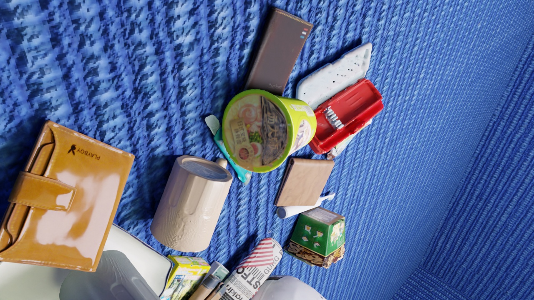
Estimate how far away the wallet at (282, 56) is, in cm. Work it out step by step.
Opposite edges: (280, 9), (245, 90)
Actual size ≈ 12.7 cm
Apparent size = √((280 − 245)² + (90 − 9)²) = 88 px
Focal length ≈ 380 px
Depth = focal length × actual size / apparent size = 380 × 12.7 / 88 = 54.8 cm
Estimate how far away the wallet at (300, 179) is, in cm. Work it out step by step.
Opposite edges: (274, 204), (333, 161)
Actual size ≈ 14.8 cm
Apparent size = √((333 − 274)² + (204 − 161)²) = 73 px
Depth = focal length × actual size / apparent size = 380 × 14.8 / 73 = 77.0 cm
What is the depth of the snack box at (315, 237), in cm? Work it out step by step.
Opposite edges: (331, 211), (309, 263)
Actual size ≈ 13.5 cm
Apparent size = √((331 − 309)² + (263 − 211)²) = 56 px
Depth = focal length × actual size / apparent size = 380 × 13.5 / 56 = 91.6 cm
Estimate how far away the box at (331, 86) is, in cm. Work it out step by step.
Opposite edges: (295, 96), (372, 46)
Actual size ≈ 16.7 cm
Apparent size = √((372 − 295)² + (96 − 46)²) = 92 px
Depth = focal length × actual size / apparent size = 380 × 16.7 / 92 = 69.0 cm
